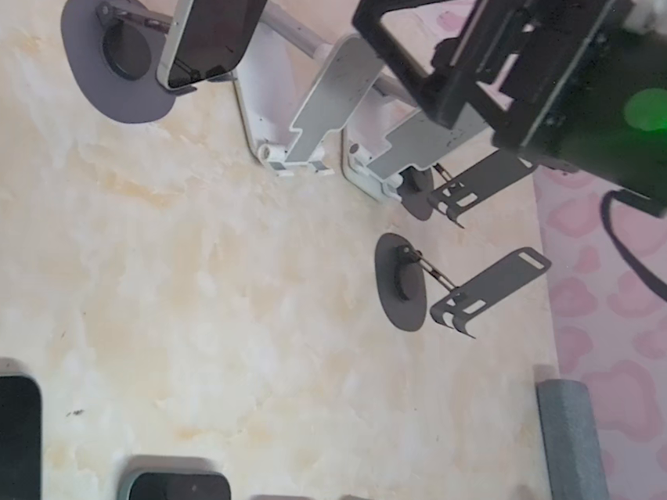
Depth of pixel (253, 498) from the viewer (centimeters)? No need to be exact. It's 32 cm away.
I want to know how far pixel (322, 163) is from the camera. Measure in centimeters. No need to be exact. It's roughly 43 cm from the lens.
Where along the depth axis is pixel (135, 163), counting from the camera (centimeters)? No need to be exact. Around 29 cm.
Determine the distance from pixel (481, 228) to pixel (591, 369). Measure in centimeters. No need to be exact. It's about 26 cm.
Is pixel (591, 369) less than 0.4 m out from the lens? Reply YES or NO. NO
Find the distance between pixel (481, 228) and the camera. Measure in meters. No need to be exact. Close to 0.70 m.
